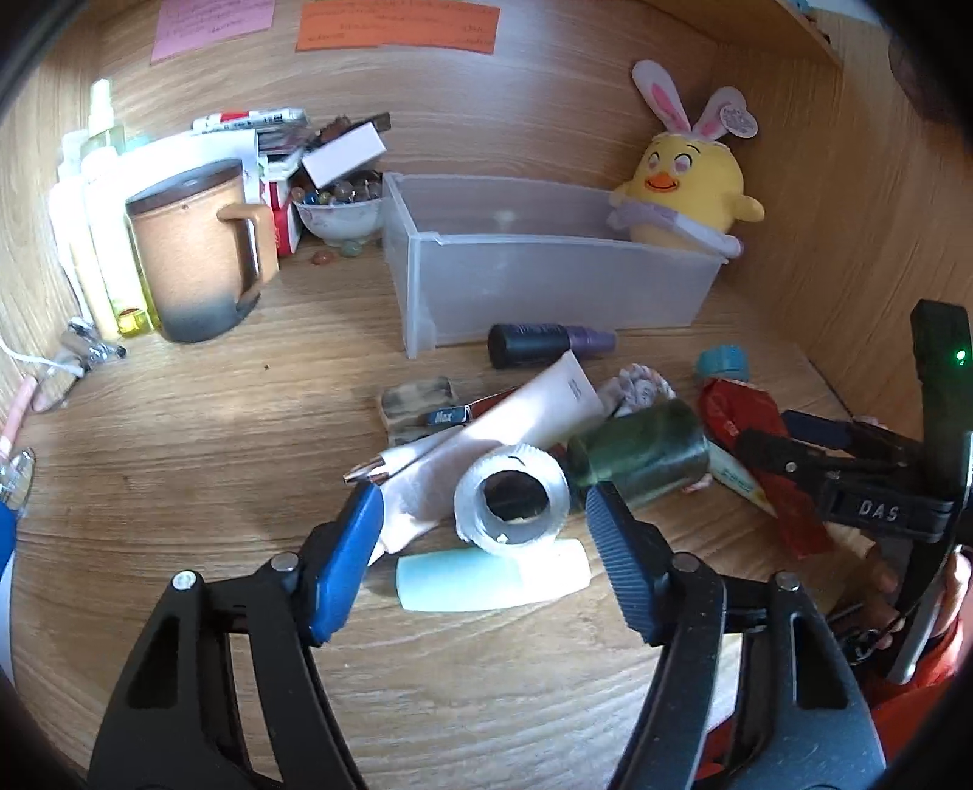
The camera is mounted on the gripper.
**In standard image pixel coordinates, would the check x(the white tape roll) < x(the brown mug) pass?**
No

**Would a person facing the camera see the white tape roll to the left of the brown mug?**
Yes

